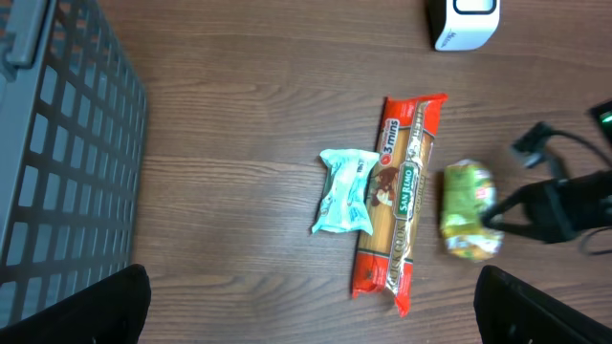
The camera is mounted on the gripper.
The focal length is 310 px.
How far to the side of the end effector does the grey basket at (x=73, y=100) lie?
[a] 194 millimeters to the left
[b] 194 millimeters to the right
[a] 194 millimeters to the left
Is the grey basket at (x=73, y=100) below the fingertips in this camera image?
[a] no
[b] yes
[a] no
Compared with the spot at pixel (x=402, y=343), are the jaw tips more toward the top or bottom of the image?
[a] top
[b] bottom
[a] top
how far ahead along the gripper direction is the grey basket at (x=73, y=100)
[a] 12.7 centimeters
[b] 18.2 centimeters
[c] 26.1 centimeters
[b] 18.2 centimeters
